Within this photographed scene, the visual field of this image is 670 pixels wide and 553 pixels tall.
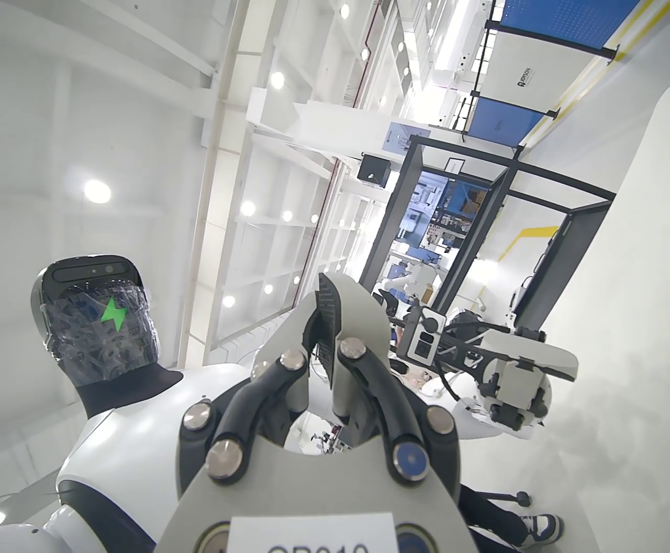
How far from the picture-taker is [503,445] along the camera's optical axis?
1.297m

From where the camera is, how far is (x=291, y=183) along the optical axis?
3.990 m

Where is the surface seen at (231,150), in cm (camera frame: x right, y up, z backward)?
(-114.7, 132.0, -283.0)

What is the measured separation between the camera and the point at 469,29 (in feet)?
11.374

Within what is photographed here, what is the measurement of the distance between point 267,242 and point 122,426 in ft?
12.561

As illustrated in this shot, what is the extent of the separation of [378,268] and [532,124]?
9.228 ft

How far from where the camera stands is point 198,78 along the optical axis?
99.84 inches

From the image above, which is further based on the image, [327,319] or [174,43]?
[174,43]

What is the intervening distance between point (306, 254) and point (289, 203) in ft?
4.149

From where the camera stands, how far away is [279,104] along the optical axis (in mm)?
2913

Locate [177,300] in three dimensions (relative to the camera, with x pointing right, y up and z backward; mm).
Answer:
(-2055, -436, -3317)

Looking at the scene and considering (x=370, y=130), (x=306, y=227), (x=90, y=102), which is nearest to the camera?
(x=90, y=102)

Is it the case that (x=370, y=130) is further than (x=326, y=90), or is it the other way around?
(x=326, y=90)

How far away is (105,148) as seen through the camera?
6.795 feet

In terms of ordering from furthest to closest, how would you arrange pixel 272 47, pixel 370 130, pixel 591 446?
pixel 370 130 > pixel 272 47 > pixel 591 446

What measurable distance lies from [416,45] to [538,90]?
3137 mm

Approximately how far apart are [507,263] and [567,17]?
1.814 meters

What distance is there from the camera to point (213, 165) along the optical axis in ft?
9.478

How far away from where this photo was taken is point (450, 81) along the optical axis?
405.2cm

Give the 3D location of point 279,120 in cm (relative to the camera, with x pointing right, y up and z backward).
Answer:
(-64.6, 176.0, -299.6)

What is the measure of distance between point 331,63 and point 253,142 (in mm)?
1817

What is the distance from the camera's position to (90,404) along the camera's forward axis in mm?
359

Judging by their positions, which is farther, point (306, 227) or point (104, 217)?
point (306, 227)
